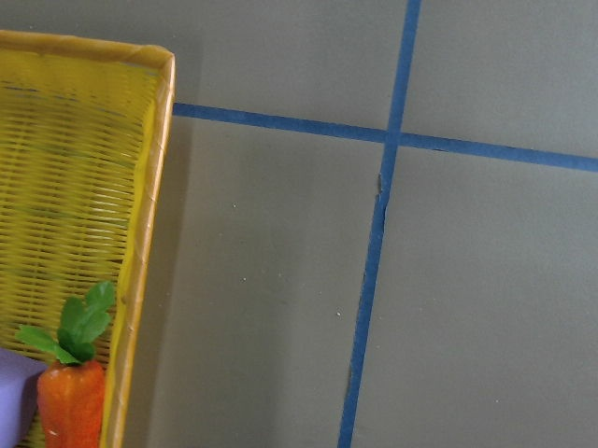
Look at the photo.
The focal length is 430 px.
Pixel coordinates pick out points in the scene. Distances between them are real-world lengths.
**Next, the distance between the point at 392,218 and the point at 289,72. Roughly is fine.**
I get 14 cm.

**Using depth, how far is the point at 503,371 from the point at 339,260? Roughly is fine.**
Close to 15 cm.

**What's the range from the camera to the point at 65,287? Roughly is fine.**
I'd estimate 34 cm.

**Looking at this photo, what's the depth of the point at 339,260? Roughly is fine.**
Maybe 34 cm.

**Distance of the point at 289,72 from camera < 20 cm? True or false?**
false

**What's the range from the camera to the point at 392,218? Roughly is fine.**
About 33 cm from the camera.

